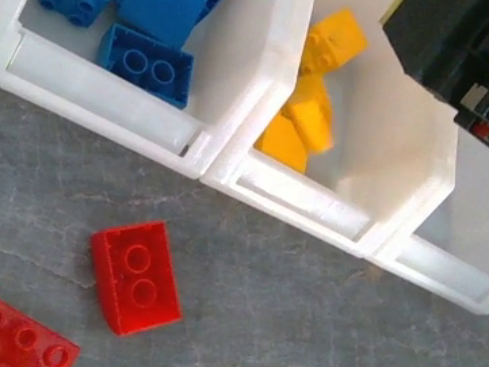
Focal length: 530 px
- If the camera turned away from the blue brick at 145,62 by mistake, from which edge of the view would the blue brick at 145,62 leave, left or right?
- left
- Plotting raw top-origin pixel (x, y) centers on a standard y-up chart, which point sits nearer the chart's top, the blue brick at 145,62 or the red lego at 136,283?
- the red lego
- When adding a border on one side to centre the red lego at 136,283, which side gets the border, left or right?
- left
